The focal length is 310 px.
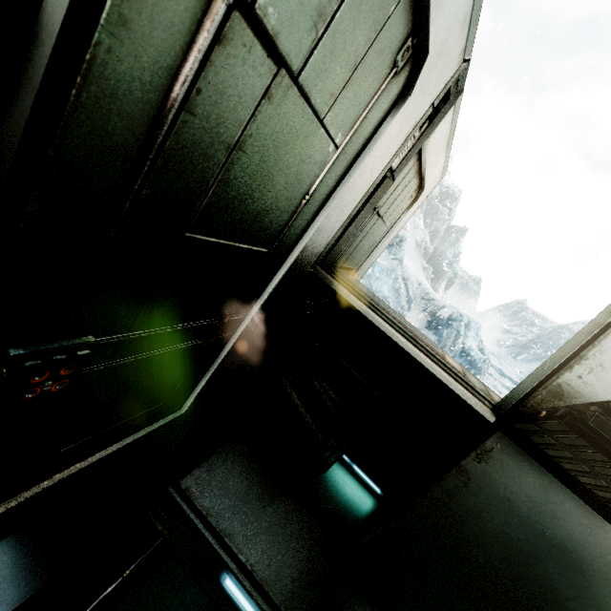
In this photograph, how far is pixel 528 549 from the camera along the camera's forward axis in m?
1.60

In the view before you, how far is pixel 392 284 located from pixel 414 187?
866 inches

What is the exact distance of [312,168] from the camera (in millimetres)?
1149

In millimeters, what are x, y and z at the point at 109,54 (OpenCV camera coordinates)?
(-302, -386, 470)

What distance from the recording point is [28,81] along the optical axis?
42 centimetres

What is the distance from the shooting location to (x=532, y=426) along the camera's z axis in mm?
1390

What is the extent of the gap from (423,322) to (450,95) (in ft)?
91.6

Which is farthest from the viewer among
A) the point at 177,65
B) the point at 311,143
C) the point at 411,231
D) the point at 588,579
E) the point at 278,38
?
the point at 411,231

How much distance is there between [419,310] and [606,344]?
91.9ft

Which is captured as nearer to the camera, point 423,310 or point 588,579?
point 588,579

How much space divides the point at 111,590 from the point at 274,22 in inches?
78.6

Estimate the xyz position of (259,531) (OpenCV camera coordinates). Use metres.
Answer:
(-0.28, 1.34, 1.81)

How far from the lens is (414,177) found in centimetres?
240

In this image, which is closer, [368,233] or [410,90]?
[410,90]

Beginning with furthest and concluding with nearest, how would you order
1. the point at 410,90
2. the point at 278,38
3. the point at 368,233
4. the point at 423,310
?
the point at 423,310, the point at 368,233, the point at 410,90, the point at 278,38

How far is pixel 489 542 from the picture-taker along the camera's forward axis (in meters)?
1.67

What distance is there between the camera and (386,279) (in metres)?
23.2

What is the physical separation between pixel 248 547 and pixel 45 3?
2177 mm

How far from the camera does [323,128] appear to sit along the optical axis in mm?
1027

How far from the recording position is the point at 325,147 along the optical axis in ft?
3.66

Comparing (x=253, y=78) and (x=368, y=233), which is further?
(x=368, y=233)

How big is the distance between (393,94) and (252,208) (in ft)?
2.58

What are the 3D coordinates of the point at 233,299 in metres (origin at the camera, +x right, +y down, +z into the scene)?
(-0.33, -0.03, 1.39)
